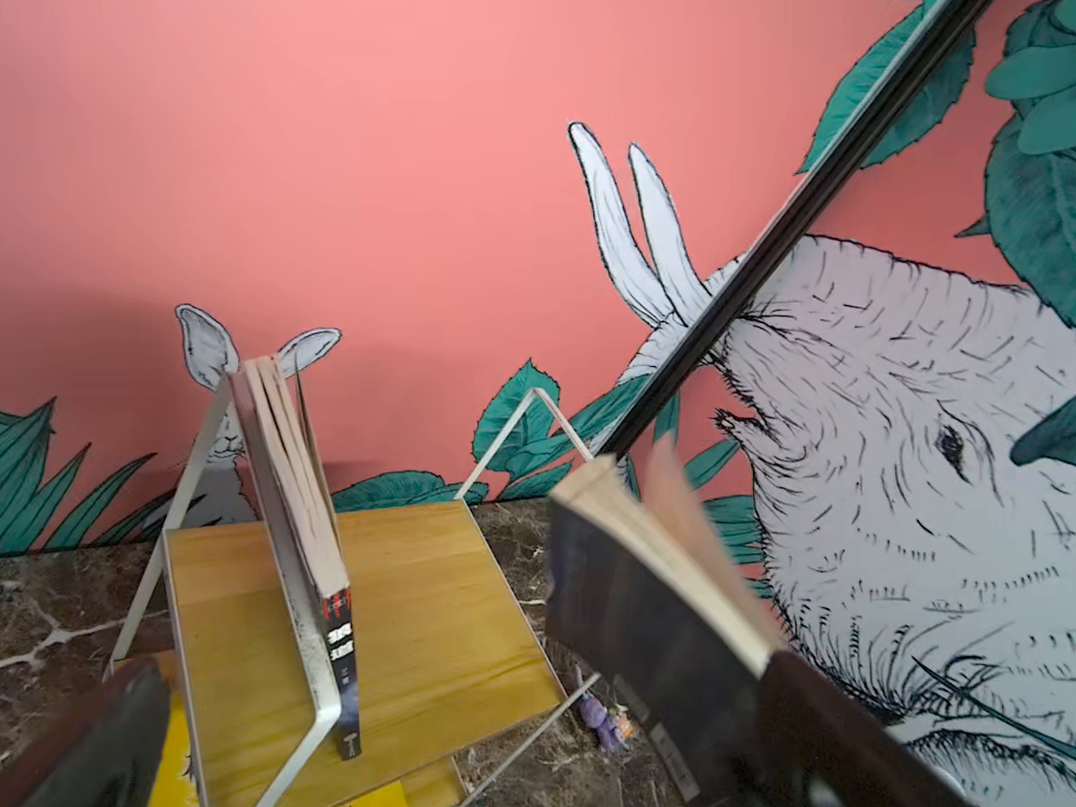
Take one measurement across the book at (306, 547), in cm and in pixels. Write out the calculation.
True size ≈ 24.4 cm
Opposite edges: (258, 357), (359, 753)
Size in the image = √((359 - 258)² + (753 - 357)²) = 409 px
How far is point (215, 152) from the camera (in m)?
0.461
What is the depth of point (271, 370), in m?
0.340
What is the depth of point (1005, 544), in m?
0.667
